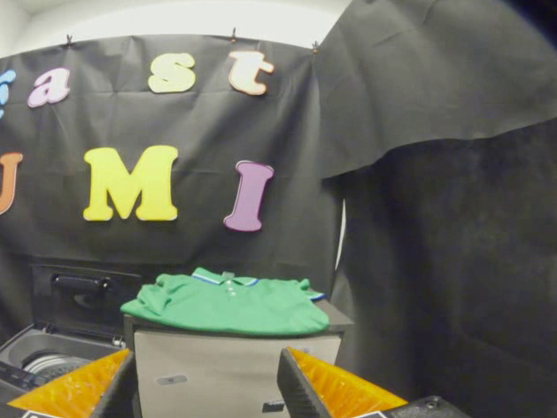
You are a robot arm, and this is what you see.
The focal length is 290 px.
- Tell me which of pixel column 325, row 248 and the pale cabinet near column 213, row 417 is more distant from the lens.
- Pixel column 325, row 248
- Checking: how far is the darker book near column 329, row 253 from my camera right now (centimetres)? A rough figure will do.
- Not found
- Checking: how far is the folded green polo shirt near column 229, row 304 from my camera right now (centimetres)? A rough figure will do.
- About 50 centimeters
